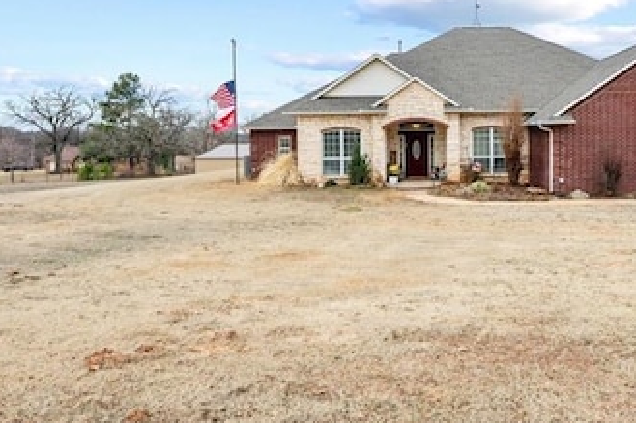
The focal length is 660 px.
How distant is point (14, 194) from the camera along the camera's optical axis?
30948 millimetres

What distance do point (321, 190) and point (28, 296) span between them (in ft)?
51.7

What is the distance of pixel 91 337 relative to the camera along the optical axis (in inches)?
271

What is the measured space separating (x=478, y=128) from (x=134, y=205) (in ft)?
40.5

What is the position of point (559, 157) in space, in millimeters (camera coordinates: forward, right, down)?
(20473, 7813, -1723)

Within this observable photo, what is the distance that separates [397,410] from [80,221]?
15196mm

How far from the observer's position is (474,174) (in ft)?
78.3

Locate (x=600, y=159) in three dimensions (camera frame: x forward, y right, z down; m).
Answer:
(20.18, 9.08, -1.64)

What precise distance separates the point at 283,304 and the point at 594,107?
630 inches

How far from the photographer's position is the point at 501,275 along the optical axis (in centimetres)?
892

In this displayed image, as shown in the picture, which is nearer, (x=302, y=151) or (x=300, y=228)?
(x=300, y=228)

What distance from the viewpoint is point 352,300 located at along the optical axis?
25.7ft

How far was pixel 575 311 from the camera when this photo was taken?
672 centimetres

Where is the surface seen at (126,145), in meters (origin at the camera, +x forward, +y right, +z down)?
(57.94, -15.42, -5.60)

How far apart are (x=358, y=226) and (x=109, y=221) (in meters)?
6.87

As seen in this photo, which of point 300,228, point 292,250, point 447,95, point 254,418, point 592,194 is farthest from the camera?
point 447,95

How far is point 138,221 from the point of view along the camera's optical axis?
17706 millimetres

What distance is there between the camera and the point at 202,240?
1363 centimetres

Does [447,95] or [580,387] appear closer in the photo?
[580,387]

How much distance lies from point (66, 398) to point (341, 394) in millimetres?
1975

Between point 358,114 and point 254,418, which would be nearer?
point 254,418

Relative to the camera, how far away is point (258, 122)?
1191 inches

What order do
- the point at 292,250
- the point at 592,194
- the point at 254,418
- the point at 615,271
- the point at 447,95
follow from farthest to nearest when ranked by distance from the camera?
1. the point at 447,95
2. the point at 592,194
3. the point at 292,250
4. the point at 615,271
5. the point at 254,418
